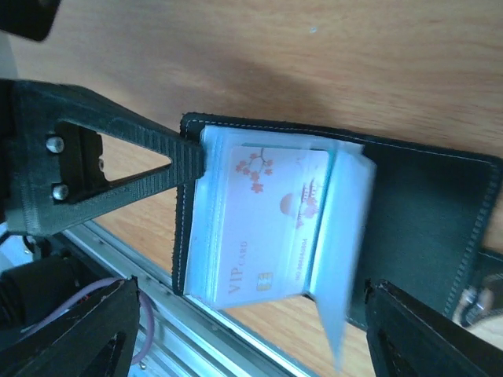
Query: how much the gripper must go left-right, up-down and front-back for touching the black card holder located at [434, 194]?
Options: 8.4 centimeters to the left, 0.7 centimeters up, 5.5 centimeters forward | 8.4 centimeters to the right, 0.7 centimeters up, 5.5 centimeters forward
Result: 8.4 centimeters to the right, 0.7 centimeters up, 5.5 centimeters forward
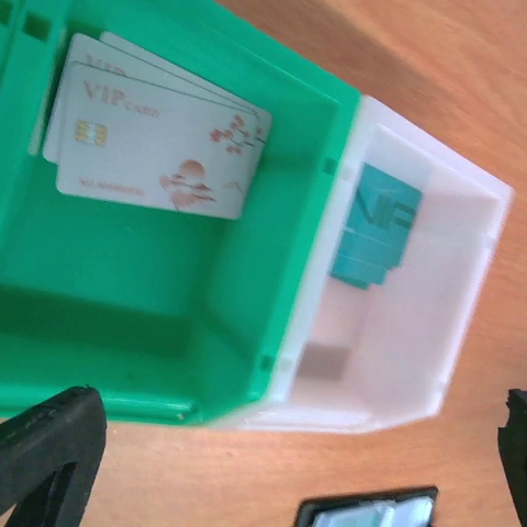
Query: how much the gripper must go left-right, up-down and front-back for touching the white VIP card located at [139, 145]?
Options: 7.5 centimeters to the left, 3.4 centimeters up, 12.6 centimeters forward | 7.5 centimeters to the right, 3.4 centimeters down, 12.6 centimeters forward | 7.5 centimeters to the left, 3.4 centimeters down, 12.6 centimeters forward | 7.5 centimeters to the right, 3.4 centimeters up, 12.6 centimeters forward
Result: 7.5 centimeters to the left, 3.4 centimeters up, 12.6 centimeters forward
